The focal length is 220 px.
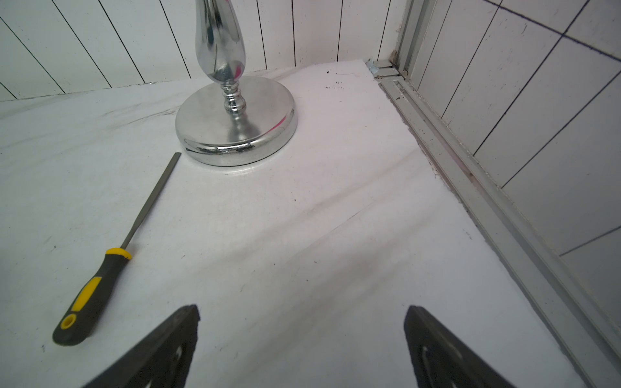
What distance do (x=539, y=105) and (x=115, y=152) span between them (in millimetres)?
466

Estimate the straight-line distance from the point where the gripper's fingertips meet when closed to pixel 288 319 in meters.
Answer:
0.06

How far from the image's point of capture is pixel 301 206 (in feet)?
0.67

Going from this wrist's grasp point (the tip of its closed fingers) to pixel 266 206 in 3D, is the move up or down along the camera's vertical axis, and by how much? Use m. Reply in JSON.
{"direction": "up", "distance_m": 0.040}

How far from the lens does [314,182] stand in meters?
0.22

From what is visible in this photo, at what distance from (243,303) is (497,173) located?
31.1cm

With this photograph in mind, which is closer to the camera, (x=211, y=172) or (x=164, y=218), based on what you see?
(x=164, y=218)

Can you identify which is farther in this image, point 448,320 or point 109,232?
point 109,232

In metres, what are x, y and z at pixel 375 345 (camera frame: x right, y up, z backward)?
(0.047, -0.090, -0.139)

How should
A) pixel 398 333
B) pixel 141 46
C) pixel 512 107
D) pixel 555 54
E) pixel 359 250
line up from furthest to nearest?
pixel 141 46
pixel 512 107
pixel 555 54
pixel 359 250
pixel 398 333

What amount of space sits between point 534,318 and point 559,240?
0.380ft

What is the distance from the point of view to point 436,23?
324 mm

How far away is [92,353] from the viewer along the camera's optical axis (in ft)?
0.47

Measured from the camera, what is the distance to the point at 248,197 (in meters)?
0.21

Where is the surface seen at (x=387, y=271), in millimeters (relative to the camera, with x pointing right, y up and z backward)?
(65, -55, -166)

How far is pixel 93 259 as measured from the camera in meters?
0.18

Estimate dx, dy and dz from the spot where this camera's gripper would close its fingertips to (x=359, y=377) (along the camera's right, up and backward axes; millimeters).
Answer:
(33, -52, -35)

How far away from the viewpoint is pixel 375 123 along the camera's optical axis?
0.27 metres

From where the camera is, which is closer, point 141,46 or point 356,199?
point 356,199

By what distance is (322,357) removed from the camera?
136 mm

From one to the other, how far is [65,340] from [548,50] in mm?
443

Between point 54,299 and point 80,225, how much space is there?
6.3 cm

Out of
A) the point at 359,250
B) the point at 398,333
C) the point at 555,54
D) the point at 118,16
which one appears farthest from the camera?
the point at 118,16

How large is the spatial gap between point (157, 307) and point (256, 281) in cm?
7.2

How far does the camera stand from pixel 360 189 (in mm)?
213

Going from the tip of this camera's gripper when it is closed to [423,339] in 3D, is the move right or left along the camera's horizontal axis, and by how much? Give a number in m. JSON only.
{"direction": "right", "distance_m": 0.047}

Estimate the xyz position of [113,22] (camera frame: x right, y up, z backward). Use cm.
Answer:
(-27.9, 23.6, -31.9)
